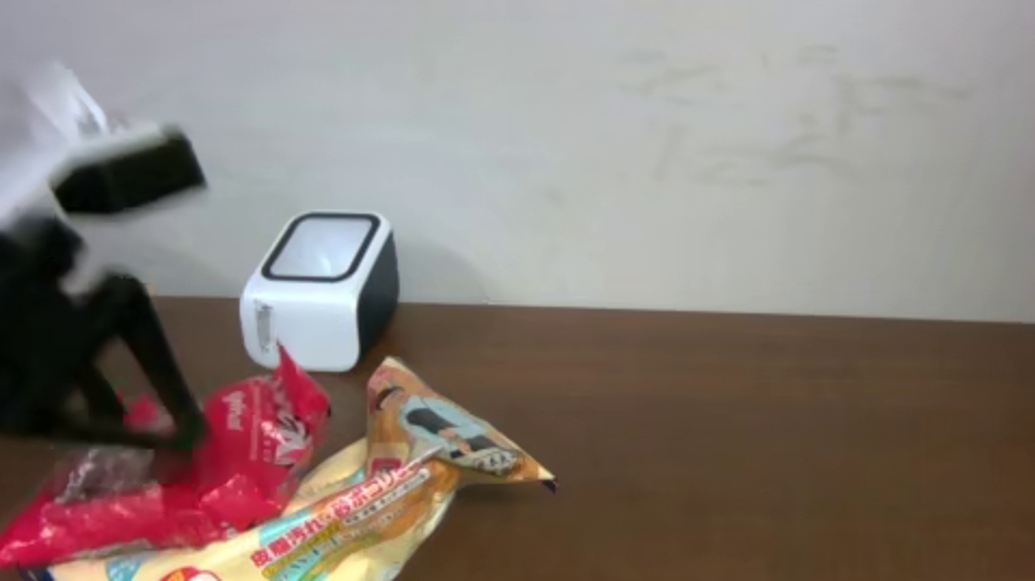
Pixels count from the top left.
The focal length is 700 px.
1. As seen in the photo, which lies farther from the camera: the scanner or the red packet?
My answer is the scanner.
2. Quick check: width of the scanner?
Somewhere near 11.7 centimetres.
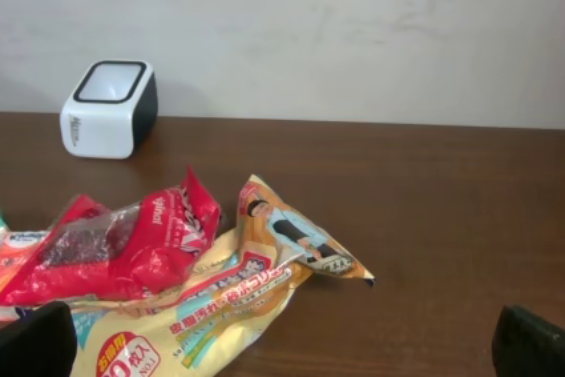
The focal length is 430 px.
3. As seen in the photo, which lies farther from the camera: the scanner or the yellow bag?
My answer is the scanner.
